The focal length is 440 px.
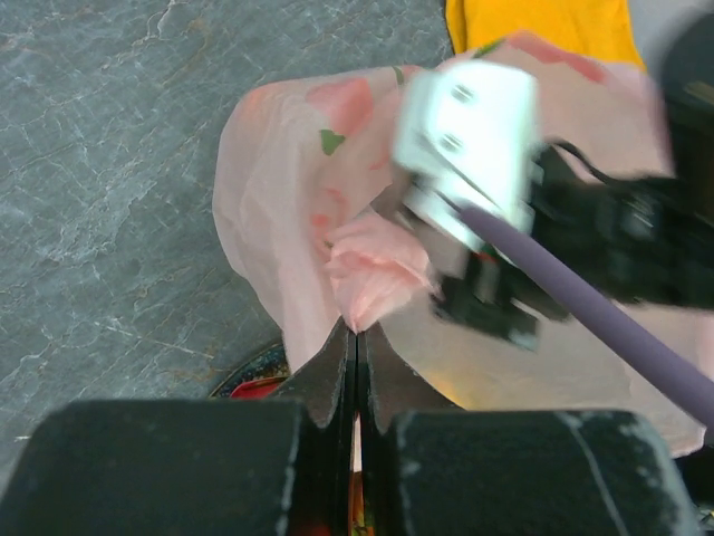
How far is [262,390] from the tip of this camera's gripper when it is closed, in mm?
189

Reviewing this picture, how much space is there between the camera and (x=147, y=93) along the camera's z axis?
1.206ft

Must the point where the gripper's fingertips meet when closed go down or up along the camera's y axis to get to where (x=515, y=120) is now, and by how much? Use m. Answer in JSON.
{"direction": "up", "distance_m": 0.074}

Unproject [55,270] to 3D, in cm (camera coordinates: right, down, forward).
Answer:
(-23.6, 0.1, 33.1)

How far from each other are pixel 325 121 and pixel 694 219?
171 mm

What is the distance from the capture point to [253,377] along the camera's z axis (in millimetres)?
345

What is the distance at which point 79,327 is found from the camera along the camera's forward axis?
1.086 feet

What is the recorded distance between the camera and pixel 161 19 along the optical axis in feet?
1.242

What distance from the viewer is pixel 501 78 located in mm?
162

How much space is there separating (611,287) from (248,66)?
35.5cm

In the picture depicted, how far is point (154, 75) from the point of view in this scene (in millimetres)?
371

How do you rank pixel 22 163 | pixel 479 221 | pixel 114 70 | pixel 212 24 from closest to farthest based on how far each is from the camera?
pixel 479 221 → pixel 22 163 → pixel 114 70 → pixel 212 24

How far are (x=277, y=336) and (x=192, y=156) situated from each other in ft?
0.557

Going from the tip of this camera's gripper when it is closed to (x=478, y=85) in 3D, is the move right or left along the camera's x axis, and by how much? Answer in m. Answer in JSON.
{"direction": "right", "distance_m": 0.044}

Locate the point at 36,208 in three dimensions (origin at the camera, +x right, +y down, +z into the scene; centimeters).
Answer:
(-25.1, -4.7, 33.2)

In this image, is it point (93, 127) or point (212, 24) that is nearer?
point (93, 127)

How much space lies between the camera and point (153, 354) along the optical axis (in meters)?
0.344

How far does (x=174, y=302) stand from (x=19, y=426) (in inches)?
5.31

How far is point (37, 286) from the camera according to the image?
32.6cm

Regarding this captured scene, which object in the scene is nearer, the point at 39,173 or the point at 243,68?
the point at 39,173

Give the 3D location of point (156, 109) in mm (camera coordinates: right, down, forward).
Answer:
(-175, -135, 368)

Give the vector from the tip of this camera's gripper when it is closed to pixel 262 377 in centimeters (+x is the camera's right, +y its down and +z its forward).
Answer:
(-7.8, 6.8, 19.9)

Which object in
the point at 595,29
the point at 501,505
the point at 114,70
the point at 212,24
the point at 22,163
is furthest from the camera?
the point at 595,29

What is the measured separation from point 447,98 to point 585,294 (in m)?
0.086

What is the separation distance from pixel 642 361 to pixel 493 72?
115mm

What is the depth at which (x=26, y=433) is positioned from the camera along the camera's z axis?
12.30 inches

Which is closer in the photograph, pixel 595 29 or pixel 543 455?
pixel 543 455
